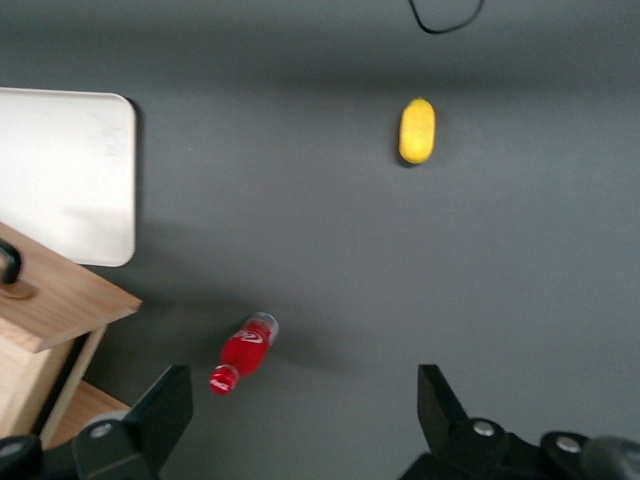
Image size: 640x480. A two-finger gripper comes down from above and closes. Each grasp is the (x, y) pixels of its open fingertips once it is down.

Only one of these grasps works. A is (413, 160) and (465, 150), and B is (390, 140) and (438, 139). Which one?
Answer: B

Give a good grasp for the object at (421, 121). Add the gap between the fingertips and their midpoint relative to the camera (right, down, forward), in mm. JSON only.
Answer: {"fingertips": [[392, 131], [437, 132]], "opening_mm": 65, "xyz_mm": [130, -156, 554]}

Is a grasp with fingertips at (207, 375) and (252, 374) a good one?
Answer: Yes

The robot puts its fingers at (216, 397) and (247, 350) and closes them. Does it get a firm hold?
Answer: Yes

